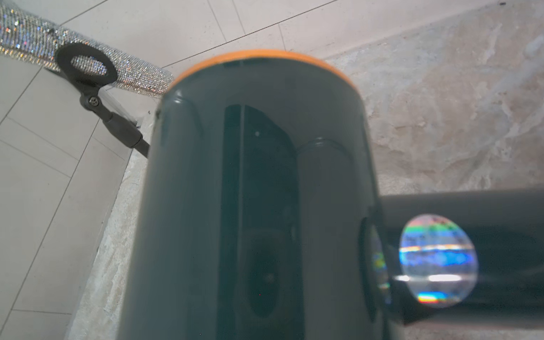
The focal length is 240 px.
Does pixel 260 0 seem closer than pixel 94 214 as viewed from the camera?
Yes

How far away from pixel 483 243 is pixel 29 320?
54.3cm

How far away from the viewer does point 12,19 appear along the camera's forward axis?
7.22 inches

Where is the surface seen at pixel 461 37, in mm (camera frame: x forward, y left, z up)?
(349, -264, 173)

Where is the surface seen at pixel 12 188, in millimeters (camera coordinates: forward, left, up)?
(348, 393, -26)

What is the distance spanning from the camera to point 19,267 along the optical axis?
342 mm

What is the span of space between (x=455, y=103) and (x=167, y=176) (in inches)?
14.03

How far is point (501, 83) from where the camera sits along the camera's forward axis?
0.30 meters

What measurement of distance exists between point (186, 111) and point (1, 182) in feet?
1.52

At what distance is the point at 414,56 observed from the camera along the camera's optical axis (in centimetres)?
36.0

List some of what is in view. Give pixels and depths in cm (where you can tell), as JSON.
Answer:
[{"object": "green hair dryer", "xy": [245, 212], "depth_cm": 5.5}, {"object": "holographic foil sticker", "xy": [437, 260]}, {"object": "microphone", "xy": [42, 38], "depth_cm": 19.9}]

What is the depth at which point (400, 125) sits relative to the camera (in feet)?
1.02

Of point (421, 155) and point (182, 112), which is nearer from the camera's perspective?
point (182, 112)

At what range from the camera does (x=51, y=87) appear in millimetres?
415

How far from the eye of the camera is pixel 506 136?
267 mm

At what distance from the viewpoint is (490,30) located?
13.38 inches

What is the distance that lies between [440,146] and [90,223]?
1.881ft

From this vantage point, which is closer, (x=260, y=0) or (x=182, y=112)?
(x=182, y=112)
